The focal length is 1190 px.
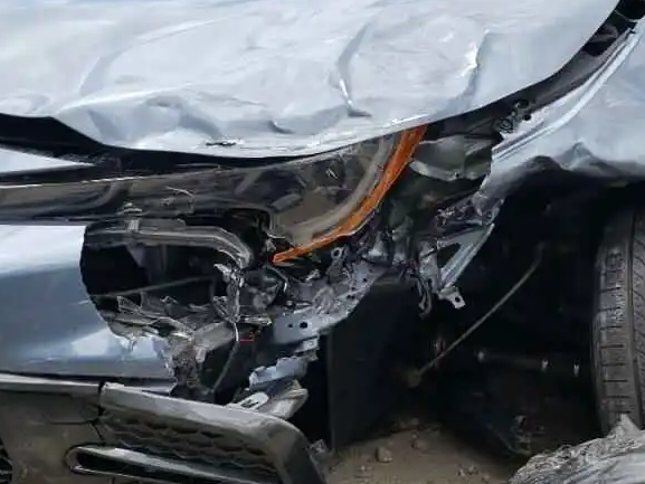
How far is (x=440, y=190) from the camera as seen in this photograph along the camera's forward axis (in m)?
2.10

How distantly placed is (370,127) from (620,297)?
630mm

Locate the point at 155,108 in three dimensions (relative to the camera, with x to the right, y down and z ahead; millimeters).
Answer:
(-278, -222, 2002)

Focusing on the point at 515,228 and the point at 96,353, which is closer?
the point at 96,353

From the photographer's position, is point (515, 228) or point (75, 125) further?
point (515, 228)

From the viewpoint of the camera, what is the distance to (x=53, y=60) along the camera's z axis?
7.01ft

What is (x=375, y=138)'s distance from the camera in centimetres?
196

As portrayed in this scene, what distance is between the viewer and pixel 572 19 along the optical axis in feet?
7.05

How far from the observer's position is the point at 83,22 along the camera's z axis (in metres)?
2.25

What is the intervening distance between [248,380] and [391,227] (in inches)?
14.8

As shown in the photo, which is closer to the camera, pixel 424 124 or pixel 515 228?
pixel 424 124

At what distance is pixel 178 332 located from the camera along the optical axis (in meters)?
2.01

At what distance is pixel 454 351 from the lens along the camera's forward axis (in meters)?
2.56

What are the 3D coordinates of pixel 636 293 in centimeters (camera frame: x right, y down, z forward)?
(59, 10, 222)

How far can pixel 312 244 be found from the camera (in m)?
2.05

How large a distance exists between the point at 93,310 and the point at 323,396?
0.51 metres

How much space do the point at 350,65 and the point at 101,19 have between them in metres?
0.51

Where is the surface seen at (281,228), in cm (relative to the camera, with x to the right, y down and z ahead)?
(-7, -2, 206)

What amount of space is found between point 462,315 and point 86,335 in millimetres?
844

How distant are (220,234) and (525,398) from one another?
3.14ft

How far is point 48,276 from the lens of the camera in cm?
193
